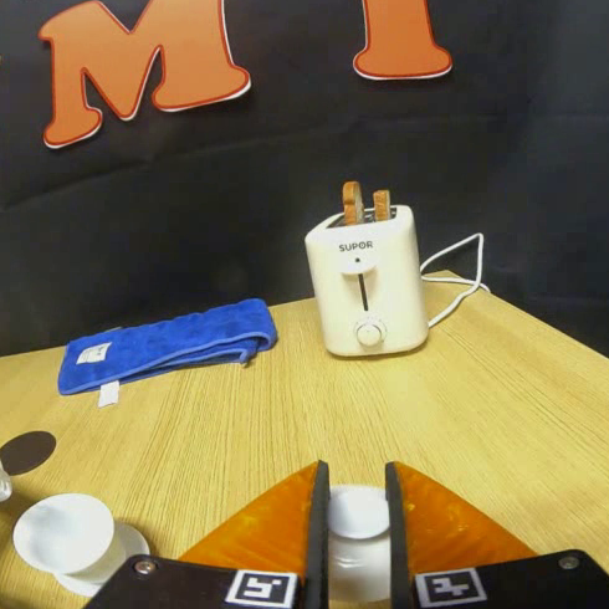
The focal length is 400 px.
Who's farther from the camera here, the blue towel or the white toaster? That's the blue towel.
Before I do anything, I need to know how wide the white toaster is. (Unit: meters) Approximately 0.120m.
